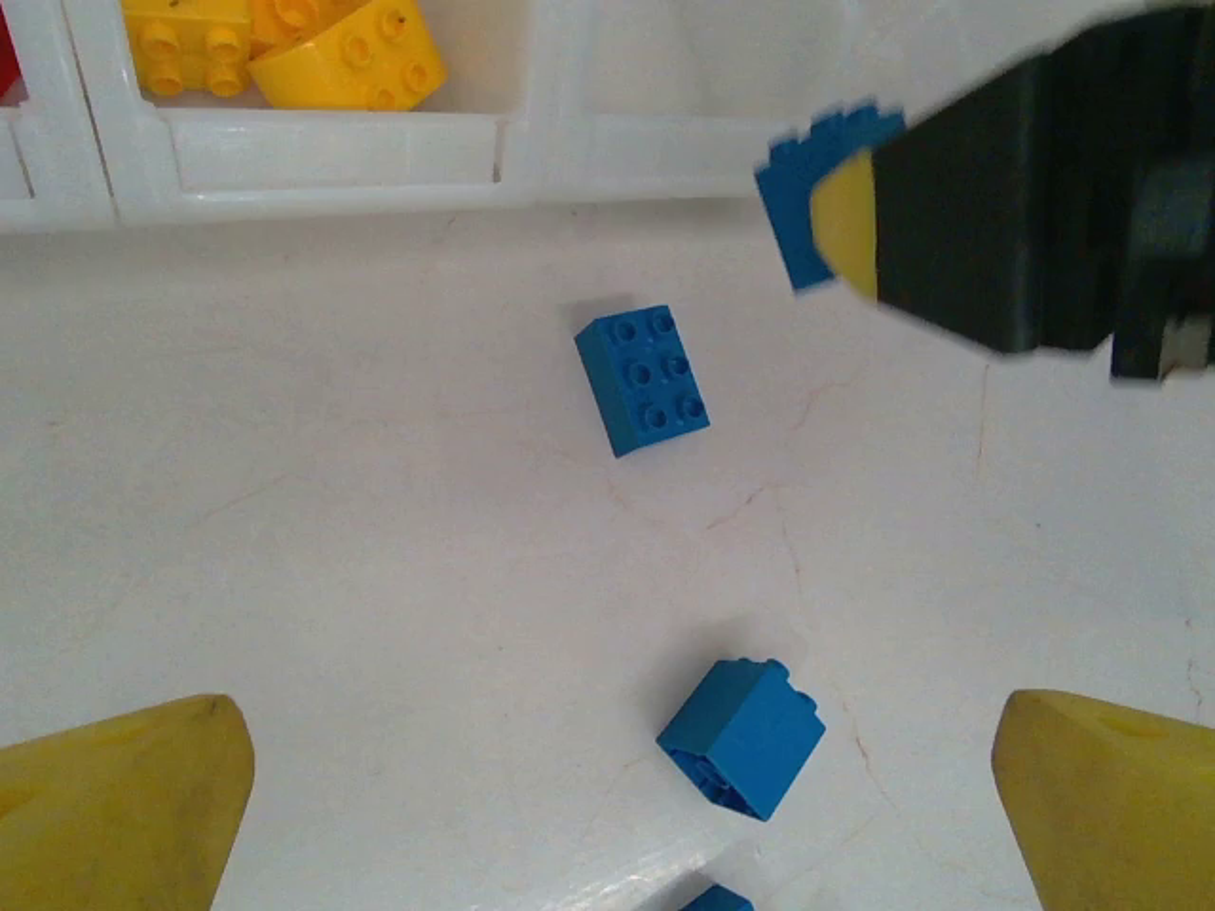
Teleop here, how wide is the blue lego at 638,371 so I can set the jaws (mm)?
Maybe 36 mm.

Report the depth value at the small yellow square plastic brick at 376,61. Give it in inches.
I'd say 9.1 in.

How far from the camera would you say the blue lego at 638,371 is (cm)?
26.2 cm.

